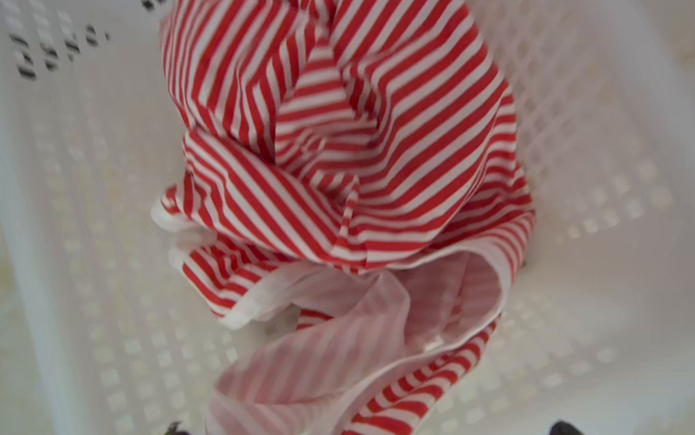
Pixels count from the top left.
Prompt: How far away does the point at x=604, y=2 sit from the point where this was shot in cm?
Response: 12.9 cm

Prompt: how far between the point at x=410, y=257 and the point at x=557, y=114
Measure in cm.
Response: 9.4 cm

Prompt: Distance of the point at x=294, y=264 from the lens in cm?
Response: 21.4 cm

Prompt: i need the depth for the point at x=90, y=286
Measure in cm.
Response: 18.8 cm

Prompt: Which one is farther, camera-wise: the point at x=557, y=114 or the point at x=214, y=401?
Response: The point at x=557, y=114

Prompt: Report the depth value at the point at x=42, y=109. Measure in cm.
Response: 21.4 cm

